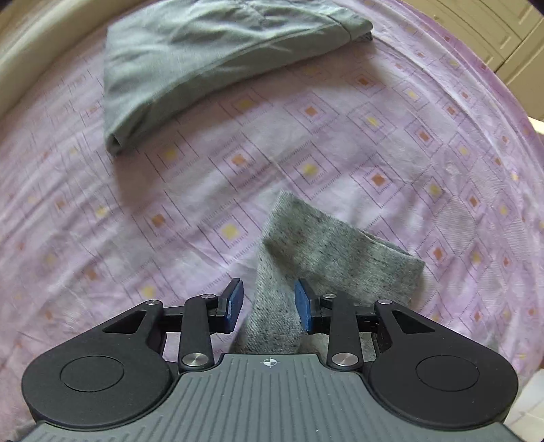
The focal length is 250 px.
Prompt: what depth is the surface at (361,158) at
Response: 20.9cm

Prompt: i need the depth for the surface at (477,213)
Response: 20.0cm

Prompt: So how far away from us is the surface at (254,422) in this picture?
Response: 3.8cm

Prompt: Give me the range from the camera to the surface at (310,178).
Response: 20.4cm

